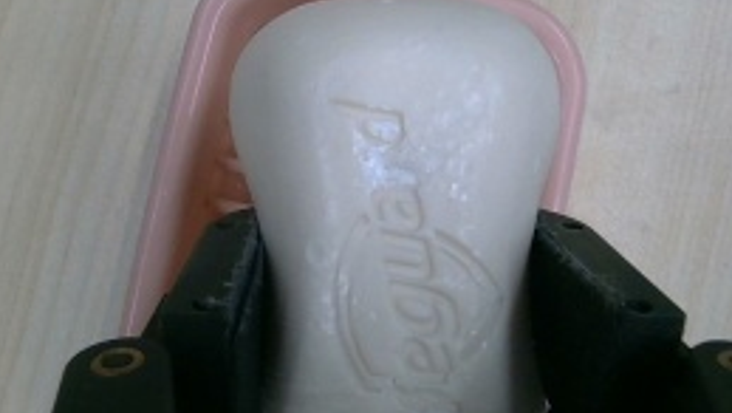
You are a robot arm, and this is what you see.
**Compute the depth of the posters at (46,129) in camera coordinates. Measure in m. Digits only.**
no posters in this image

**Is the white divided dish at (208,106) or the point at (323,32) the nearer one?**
not in frame

